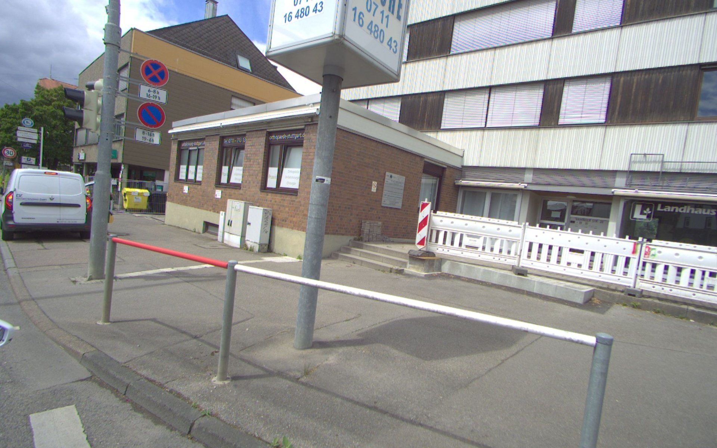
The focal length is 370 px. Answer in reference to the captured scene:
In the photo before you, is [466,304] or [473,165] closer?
[466,304]

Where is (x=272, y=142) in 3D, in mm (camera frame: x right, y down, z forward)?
(-2704, -2735, 11369)

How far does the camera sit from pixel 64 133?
38.3 metres

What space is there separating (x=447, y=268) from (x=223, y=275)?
5135 mm

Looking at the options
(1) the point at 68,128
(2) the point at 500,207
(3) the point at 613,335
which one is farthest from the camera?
(1) the point at 68,128

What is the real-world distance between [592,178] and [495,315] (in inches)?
350

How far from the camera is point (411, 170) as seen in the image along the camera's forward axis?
12472 millimetres

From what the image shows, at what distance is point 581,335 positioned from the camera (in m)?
5.18

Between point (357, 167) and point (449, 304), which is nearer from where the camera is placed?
point (449, 304)

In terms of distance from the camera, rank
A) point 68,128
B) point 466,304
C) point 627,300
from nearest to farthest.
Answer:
point 466,304, point 627,300, point 68,128

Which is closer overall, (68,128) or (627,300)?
(627,300)

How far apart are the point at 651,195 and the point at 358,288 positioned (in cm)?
954

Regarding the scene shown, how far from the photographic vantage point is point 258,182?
459 inches

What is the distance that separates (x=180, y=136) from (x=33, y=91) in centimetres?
3395

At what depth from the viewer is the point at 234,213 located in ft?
38.3

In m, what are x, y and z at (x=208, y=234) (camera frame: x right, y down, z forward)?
(-5.90, 0.02, 14.33)

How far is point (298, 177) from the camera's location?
34.9 ft

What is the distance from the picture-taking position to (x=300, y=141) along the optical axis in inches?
412

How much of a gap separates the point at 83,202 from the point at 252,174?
4.56 m

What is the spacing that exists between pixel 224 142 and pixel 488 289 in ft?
35.0

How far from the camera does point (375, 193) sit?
11.3m

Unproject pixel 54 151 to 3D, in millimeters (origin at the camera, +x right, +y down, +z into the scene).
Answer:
(-29643, -7672, 35751)

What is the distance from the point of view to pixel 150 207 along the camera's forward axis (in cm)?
2183
